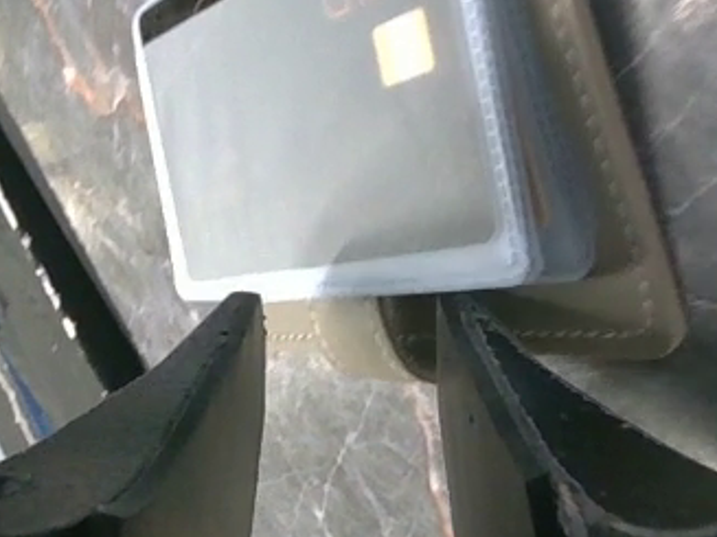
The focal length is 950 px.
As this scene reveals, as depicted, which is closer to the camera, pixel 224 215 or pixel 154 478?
pixel 154 478

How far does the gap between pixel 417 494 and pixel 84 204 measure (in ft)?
0.43

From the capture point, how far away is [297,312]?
0.19 m

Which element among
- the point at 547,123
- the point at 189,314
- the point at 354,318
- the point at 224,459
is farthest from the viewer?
the point at 189,314

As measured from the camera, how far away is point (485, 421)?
9.5 centimetres

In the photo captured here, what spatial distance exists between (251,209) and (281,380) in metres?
0.06

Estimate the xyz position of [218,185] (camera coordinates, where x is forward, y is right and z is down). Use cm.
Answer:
(17.2, -2.5, -1.5)

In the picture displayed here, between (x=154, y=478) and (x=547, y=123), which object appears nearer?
(x=154, y=478)

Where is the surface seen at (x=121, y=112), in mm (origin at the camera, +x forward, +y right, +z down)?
(229, -58, -38)

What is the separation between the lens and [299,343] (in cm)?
19.8

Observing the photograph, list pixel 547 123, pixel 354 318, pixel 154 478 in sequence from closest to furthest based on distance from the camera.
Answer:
pixel 154 478 < pixel 547 123 < pixel 354 318

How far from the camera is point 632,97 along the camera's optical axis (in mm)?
122

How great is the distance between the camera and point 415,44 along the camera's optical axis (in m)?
0.13

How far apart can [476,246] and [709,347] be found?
3.3cm

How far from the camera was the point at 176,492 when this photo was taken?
0.08m

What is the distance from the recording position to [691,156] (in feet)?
0.39

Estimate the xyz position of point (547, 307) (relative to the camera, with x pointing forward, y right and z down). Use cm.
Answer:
(13.8, 2.7, 0.6)

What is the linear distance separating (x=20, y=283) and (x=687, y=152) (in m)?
0.25

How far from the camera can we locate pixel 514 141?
0.12m

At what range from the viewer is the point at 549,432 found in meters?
0.09

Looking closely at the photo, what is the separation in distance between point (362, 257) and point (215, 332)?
3.2 centimetres

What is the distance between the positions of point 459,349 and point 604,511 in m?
0.05

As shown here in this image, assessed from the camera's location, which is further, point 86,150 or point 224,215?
point 86,150
